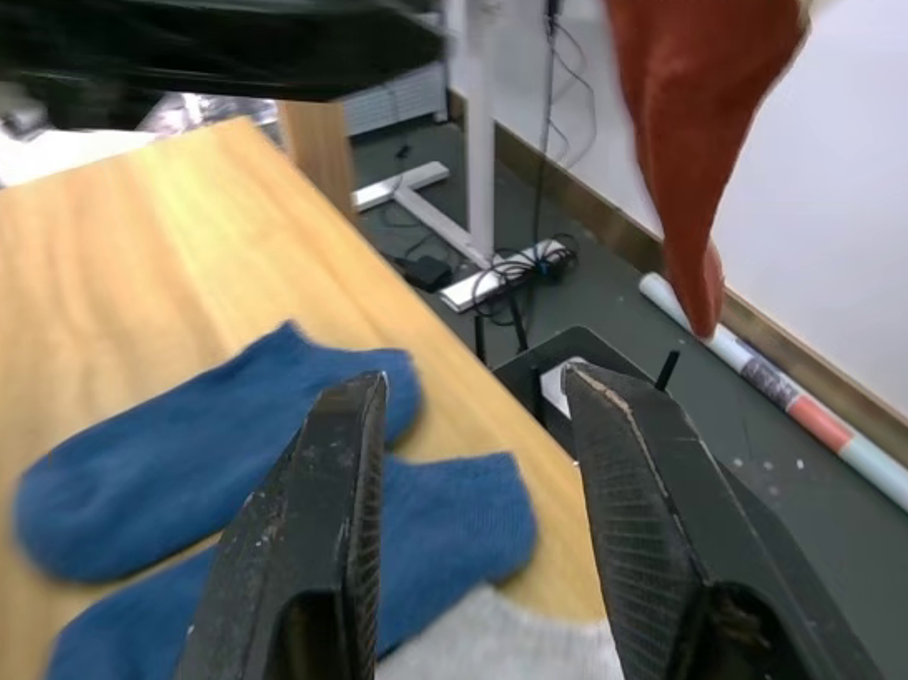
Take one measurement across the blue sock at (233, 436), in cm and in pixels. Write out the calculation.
Physical size ≈ 18.3 cm
Edge pixels: (23, 548), (396, 350)
Size in the image = √((396 - 23)² + (548 - 350)²) = 422 px
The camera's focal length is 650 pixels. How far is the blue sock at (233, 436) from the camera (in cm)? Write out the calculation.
Distance from the camera = focal length × physical size / size in the image = 650 × 18.3 / 422 = 28.2 cm
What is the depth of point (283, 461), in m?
0.08
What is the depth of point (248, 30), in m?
0.13
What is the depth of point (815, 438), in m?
1.03
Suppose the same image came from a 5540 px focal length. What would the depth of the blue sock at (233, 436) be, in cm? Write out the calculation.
Distance from the camera = focal length × physical size / size in the image = 5540 × 18.3 / 422 = 240.2 cm
